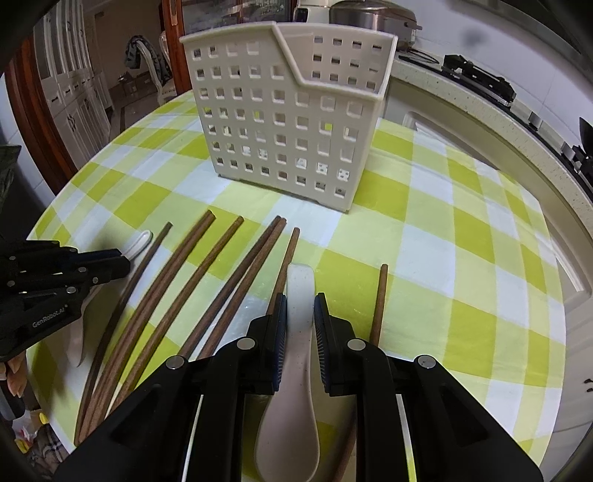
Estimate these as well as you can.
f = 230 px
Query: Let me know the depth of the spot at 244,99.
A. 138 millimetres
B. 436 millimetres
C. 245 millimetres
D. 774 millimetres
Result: A
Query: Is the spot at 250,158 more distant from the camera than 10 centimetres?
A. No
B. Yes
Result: B
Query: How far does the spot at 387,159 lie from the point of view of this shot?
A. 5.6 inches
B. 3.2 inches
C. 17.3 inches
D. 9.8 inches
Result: D
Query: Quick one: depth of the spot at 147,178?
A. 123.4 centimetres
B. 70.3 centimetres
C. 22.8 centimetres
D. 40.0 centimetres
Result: C
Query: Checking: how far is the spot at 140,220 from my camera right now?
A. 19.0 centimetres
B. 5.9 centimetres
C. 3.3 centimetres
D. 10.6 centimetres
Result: A
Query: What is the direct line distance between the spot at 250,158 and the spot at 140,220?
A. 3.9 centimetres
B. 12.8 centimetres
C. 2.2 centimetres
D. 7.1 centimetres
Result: B
